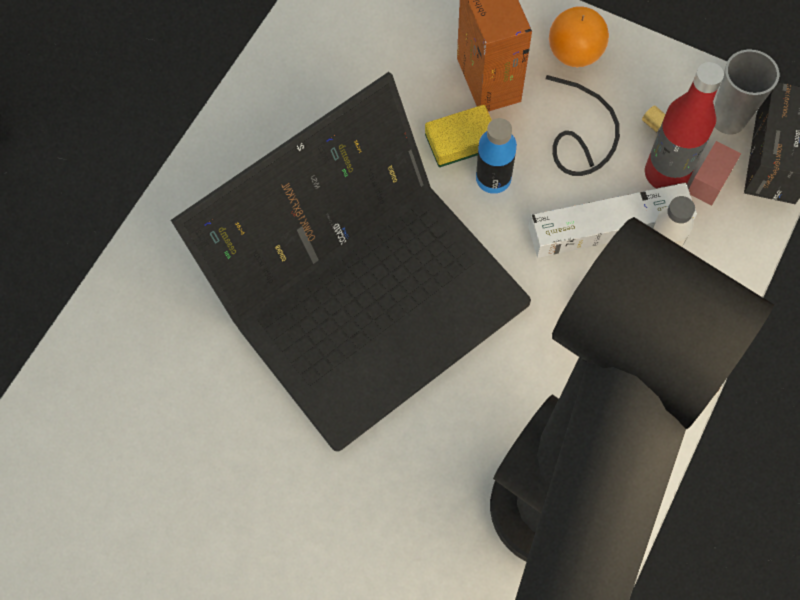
1. What would you say the width of the bottle seen at (x=685, y=130) is?
approximately 0.06 metres
2. Let me know the depth of the box seen at (x=493, y=50).
approximately 1.33 metres
3. What's the range from the camera to the bottle seen at (x=685, y=130)?
approximately 1.28 metres
